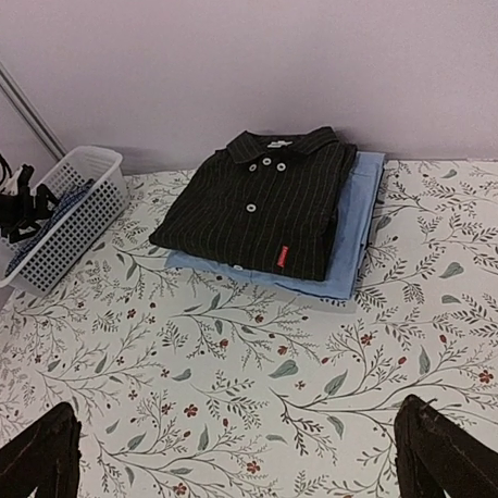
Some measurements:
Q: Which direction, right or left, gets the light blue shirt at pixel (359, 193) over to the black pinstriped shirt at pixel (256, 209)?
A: Left.
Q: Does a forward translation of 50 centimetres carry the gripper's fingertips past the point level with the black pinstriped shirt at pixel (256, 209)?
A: Yes.
